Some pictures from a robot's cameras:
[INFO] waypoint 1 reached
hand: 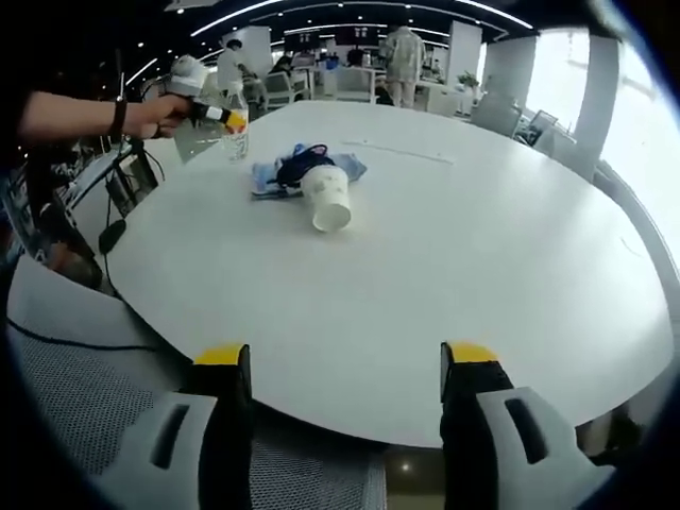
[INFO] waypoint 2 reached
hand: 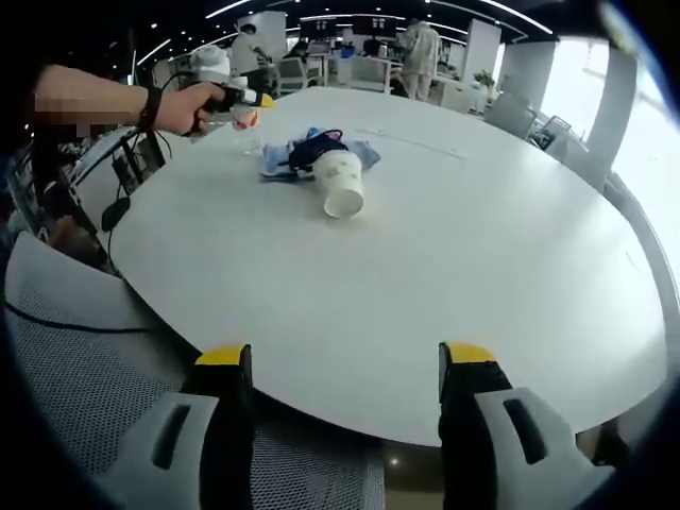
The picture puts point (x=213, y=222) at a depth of 30 cm.
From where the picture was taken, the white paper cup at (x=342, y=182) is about 27 cm away.
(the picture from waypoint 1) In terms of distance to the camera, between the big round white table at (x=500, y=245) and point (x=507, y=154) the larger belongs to point (x=507, y=154).
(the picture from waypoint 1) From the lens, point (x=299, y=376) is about 19 cm away.
